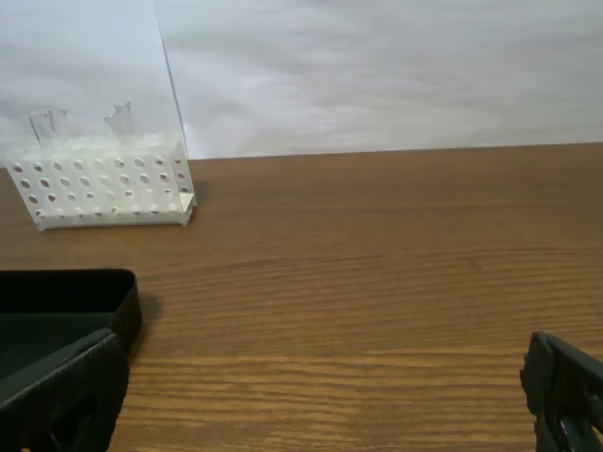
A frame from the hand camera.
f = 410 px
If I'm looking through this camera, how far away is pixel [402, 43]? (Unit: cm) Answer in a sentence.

Pixel [402, 43] appears at a camera distance of 53.7cm.

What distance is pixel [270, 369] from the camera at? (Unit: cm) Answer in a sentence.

Pixel [270, 369] lies at roughly 30.0cm from the camera.

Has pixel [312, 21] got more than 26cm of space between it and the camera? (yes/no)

Yes

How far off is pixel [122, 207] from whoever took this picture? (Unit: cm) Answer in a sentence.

The camera is separated from pixel [122, 207] by 47.6cm.

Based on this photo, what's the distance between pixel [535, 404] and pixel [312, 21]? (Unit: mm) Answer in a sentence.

A straight line from pixel [535, 404] to pixel [312, 21] would be 539mm long.

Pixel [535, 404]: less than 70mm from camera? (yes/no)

No

